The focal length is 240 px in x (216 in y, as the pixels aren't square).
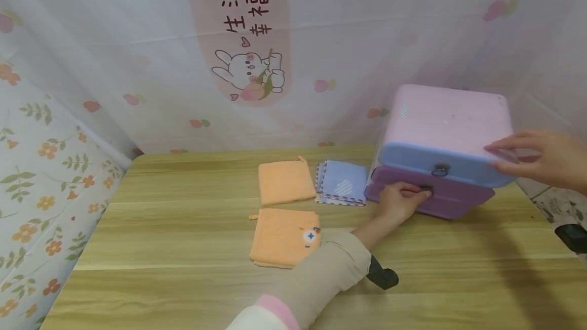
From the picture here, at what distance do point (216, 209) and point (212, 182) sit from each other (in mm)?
84

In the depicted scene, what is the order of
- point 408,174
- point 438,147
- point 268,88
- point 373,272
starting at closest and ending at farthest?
point 373,272 < point 438,147 < point 408,174 < point 268,88

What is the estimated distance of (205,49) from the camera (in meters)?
0.45

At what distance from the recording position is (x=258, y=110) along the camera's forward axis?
0.59m

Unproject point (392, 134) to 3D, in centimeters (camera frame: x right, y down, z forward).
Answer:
(17.2, -6.0, 42.4)

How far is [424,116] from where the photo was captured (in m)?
0.44

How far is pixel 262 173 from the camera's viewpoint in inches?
23.82

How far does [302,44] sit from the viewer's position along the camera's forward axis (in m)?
0.46

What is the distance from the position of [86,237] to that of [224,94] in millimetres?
475

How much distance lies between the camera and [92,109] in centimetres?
56.5

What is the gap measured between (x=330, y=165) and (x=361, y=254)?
1.018 feet

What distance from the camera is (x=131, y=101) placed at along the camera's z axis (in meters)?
0.53

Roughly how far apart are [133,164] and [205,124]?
27.1 cm

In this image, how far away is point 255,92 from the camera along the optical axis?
539 mm

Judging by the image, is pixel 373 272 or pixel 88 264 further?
pixel 88 264

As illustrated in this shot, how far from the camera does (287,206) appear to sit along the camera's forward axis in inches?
21.95

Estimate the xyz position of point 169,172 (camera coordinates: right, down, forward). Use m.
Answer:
(-0.341, 0.023, 0.640)

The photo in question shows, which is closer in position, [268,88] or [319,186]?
[268,88]

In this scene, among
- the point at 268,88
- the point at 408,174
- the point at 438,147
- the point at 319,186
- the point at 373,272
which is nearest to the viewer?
the point at 373,272

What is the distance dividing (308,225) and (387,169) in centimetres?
20.9

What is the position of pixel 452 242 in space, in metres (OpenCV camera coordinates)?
(0.330, 0.179, 0.511)

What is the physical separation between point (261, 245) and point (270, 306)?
235 mm

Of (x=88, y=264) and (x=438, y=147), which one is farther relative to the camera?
(x=88, y=264)
